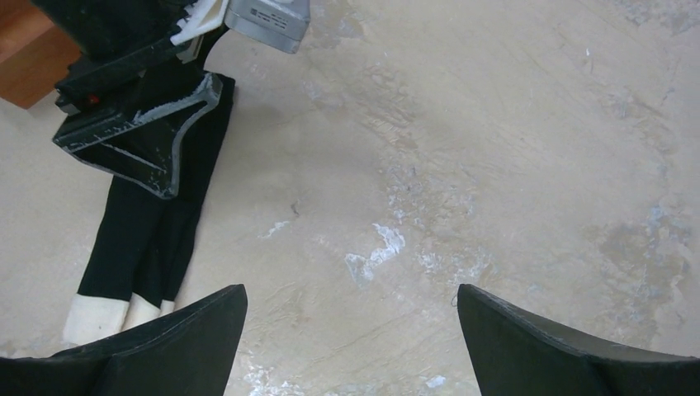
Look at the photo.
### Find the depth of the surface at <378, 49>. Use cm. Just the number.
35.4

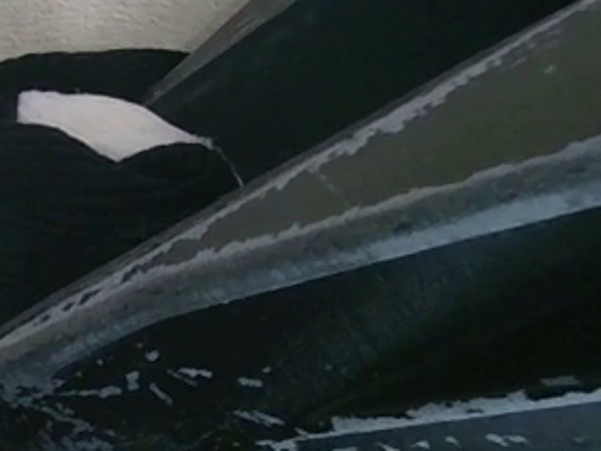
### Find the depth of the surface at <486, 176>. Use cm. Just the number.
6.9

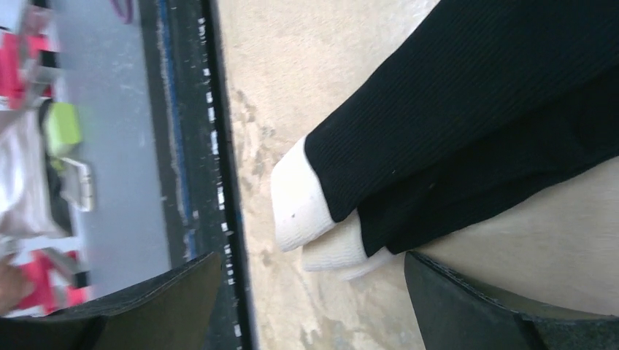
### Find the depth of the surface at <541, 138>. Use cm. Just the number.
10.0

